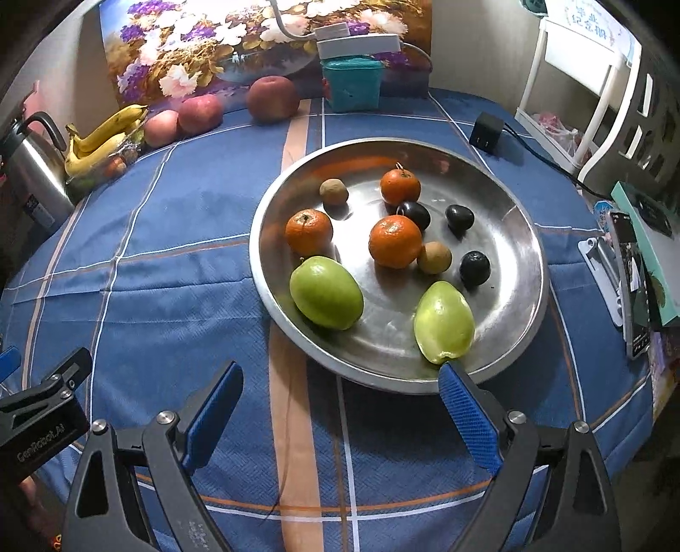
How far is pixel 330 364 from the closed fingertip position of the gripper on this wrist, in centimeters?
0.7

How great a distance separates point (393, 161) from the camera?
0.235 meters

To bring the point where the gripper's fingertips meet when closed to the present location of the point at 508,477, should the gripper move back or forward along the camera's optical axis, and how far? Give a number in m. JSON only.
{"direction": "back", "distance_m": 0.087}

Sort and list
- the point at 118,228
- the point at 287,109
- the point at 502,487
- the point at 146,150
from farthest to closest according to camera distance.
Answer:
the point at 146,150 → the point at 287,109 → the point at 118,228 → the point at 502,487

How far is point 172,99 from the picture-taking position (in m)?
0.301

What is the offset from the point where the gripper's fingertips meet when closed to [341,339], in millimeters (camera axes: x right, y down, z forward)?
(0, -6, 36)

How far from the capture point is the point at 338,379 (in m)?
0.159

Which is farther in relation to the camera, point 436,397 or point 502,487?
point 436,397

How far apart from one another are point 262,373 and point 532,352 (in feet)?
0.659

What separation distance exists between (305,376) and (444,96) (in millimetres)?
526

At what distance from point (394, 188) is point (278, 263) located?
113 mm

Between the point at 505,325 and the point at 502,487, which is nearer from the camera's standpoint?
the point at 502,487

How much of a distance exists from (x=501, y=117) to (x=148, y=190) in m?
0.610

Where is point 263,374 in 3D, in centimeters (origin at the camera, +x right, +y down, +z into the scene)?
(-5.0, 5.5, 16.2)

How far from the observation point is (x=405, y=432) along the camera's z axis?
14.2cm

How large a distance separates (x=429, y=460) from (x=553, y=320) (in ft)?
0.514

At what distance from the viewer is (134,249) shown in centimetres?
21.7

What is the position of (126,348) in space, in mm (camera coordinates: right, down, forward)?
(-186, 50, 169)

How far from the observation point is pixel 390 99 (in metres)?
0.343

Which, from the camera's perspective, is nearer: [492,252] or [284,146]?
[492,252]

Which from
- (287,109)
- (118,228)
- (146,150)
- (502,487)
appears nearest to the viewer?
(502,487)

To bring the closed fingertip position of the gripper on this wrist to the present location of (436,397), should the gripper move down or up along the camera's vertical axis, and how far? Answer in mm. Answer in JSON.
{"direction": "down", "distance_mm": 31}

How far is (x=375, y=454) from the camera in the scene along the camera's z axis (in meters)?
0.136

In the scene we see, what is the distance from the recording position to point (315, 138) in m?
0.274

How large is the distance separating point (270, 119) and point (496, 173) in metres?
0.307

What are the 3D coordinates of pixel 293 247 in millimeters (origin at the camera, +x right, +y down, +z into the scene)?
(-33, -33, 188)

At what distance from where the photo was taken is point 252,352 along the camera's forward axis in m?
0.169
